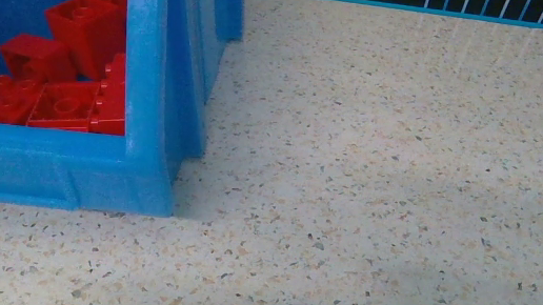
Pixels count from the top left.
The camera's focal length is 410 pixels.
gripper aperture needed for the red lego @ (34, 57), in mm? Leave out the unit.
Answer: 26
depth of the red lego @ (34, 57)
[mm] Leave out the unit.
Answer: 238
